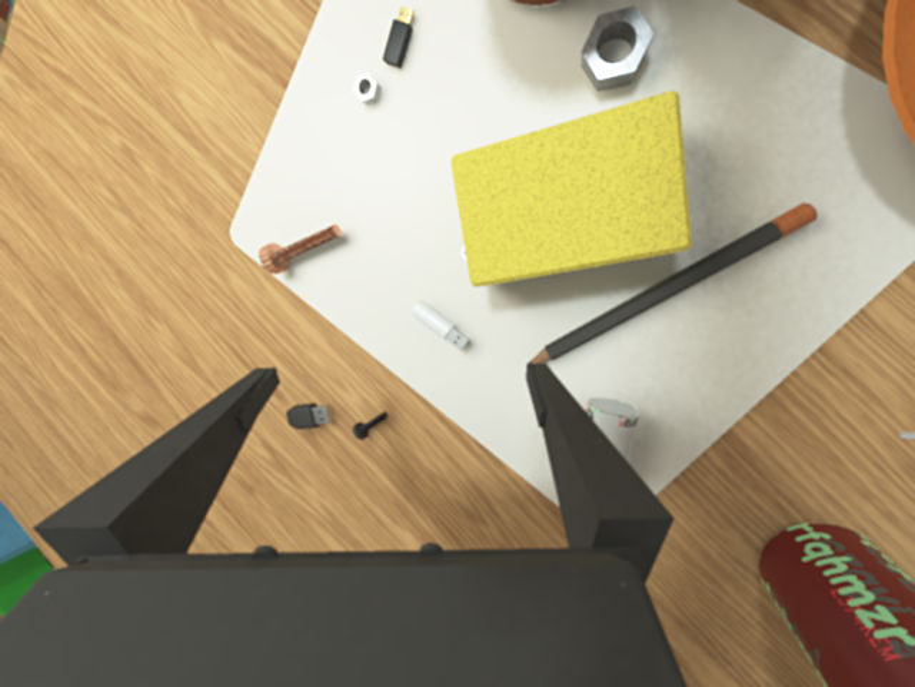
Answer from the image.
| claw alignment to the bolt at (x=280, y=256) | 9 centimeters to the left and 1 centimeter up |
| remaining TCP advance to the pencil at (x=681, y=281) | 4 centimeters |
| the bolt at (x=365, y=428) distance (gripper tips) | 11 centimeters |
| the plug at (x=309, y=415) lateral displacement relative to the gripper | 8 centimeters to the left |
| the nut at (x=362, y=85) relative to gripper | 3 centimeters to the left, 11 centimeters up and 13 centimeters forward |
| tool tip to the sponge at (x=576, y=193) along axis | 4 centimeters |
